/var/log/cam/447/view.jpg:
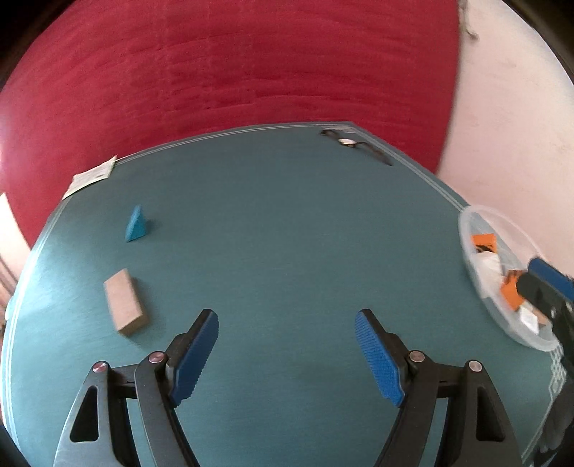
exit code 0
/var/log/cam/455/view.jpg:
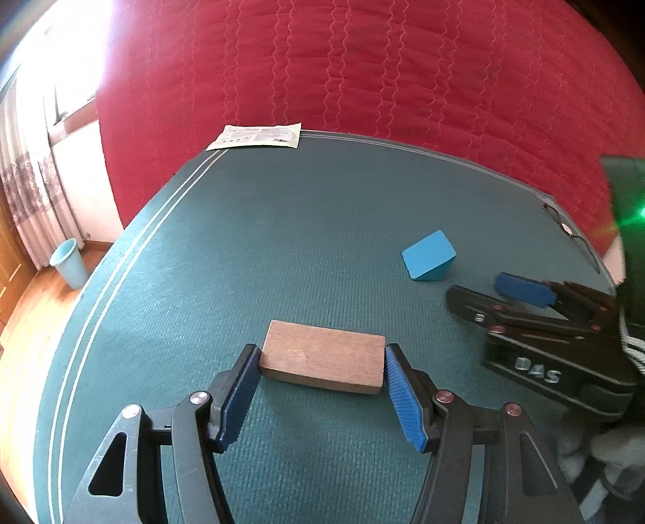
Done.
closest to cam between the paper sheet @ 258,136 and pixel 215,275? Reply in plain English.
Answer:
The nearer one is pixel 215,275.
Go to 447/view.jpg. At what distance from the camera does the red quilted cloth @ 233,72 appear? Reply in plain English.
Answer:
About 15 in from the camera.
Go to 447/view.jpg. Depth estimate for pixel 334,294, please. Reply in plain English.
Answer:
Depth: 7 in.
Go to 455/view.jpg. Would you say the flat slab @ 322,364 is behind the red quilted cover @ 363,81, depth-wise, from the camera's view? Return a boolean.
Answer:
false
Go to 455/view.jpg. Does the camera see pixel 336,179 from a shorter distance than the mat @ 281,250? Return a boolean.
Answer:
false
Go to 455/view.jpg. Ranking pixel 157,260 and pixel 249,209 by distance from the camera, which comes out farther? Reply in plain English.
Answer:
Pixel 249,209, by depth.
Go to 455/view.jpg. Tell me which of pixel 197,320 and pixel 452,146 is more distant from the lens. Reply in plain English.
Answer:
The farther one is pixel 452,146.
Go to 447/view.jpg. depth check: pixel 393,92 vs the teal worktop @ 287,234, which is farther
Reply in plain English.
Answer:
Pixel 393,92, by depth.
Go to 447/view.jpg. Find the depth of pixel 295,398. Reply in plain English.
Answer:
Estimated at 5 in.
